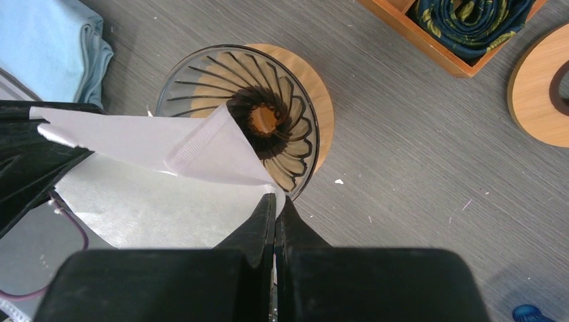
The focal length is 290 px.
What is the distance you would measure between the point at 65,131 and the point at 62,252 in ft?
1.828

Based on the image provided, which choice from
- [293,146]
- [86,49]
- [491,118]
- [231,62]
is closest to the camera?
[231,62]

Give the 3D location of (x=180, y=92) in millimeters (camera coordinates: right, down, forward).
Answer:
(-65, -47, 188)

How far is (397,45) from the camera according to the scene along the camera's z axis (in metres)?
0.315

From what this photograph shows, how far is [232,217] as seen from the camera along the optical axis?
0.483 ft

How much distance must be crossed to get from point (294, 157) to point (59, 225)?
0.532 metres

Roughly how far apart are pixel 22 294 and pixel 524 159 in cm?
90.4

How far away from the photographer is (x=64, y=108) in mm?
128

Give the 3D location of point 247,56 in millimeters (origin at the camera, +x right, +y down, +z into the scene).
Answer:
(-19, -62, 166)

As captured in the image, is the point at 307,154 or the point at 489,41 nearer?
the point at 307,154

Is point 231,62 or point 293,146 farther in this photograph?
point 293,146

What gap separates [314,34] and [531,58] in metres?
0.212

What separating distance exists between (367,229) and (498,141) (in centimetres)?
18.1

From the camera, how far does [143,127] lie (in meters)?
0.133

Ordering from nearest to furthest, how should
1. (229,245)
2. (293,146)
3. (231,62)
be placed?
(229,245) → (231,62) → (293,146)

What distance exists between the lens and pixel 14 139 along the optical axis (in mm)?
110

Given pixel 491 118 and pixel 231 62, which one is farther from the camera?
pixel 491 118

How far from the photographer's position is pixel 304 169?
179 mm

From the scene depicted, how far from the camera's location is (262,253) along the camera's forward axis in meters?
0.072

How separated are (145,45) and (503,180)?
1.549 ft

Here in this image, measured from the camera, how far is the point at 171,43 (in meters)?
0.374

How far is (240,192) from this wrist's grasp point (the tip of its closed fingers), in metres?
0.018

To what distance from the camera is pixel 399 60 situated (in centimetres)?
31.9

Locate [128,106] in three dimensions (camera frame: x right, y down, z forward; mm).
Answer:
(-220, -83, 416)

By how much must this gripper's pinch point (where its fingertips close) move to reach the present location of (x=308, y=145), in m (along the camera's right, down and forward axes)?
(0.020, -0.030, 0.027)

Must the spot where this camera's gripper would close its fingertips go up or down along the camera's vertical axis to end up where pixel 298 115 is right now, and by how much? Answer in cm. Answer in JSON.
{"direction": "up", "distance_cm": 5.0}

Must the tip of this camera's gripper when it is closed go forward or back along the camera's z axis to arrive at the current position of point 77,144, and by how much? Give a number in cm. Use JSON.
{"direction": "back", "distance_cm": 3.2}
